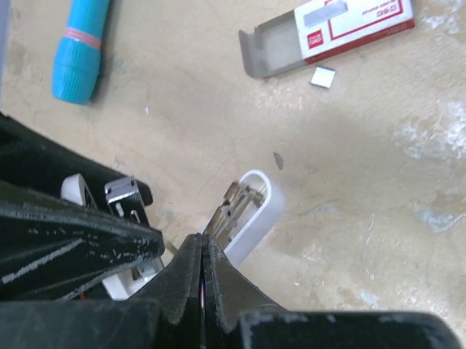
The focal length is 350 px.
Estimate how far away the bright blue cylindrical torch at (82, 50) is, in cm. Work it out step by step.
Actual size ≈ 4.1 cm
Opposite edges: (58, 47), (100, 53)
Apparent size = √((100 - 58)² + (53 - 47)²) = 42 px
Distance from the camera = focal length × actual size / apparent size = 350 × 4.1 / 42 = 34.2 cm
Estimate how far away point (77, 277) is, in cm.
15.1
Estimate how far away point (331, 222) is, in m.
0.256
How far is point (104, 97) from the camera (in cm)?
38.0
